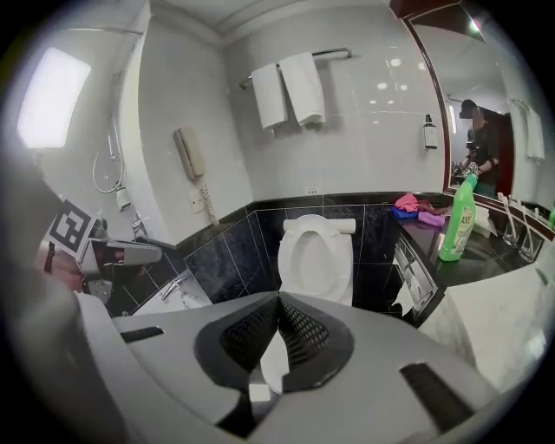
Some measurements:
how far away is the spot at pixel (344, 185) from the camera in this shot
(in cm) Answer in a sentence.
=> Looking through the camera, the spot at pixel (344, 185) is about 64.0 centimetres away.
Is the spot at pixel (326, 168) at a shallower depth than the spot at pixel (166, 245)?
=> Nope.
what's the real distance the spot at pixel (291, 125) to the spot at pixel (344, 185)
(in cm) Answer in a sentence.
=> The vector from the spot at pixel (291, 125) to the spot at pixel (344, 185) has a length of 42.6 centimetres.
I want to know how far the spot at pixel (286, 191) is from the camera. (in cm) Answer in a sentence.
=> The distance between the lens and the spot at pixel (286, 191) is 77.6 centimetres.
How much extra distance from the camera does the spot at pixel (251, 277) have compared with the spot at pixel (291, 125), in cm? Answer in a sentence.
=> Measured from the camera, the spot at pixel (251, 277) sits behind the spot at pixel (291, 125) by 26.8 centimetres.
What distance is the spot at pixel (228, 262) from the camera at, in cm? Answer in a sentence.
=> In this image, the depth of the spot at pixel (228, 262) is roughly 67.3 centimetres.
